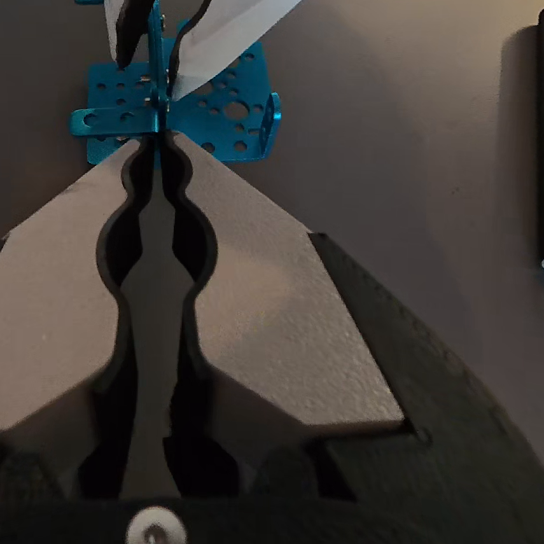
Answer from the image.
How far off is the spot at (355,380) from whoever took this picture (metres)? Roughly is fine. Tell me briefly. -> The spot at (355,380) appears at a camera distance of 0.08 m.
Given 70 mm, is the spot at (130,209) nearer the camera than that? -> No.
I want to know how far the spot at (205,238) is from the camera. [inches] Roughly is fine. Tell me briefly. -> Relative to the camera, the spot at (205,238) sits at a depth of 4 in.
